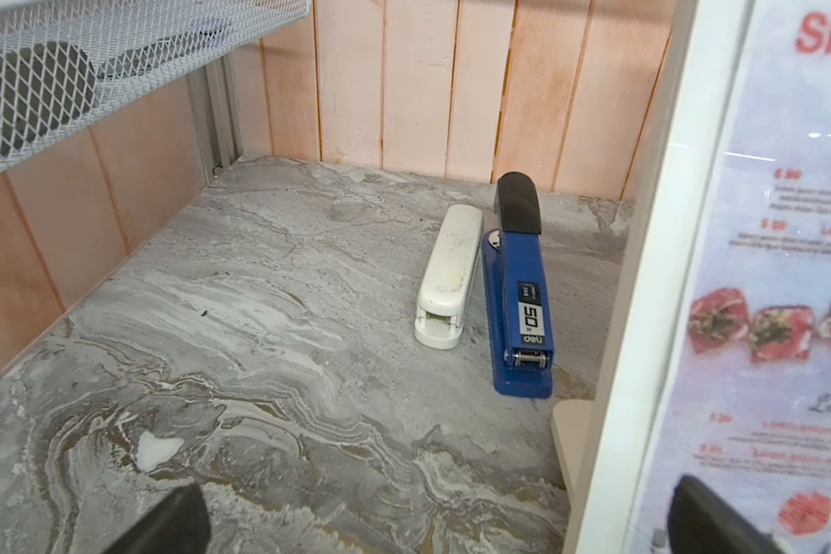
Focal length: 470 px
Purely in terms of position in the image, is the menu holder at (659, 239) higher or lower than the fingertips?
higher

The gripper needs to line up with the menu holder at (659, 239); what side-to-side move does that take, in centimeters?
5.7 centimeters right

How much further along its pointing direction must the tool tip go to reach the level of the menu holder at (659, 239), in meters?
0.044 meters

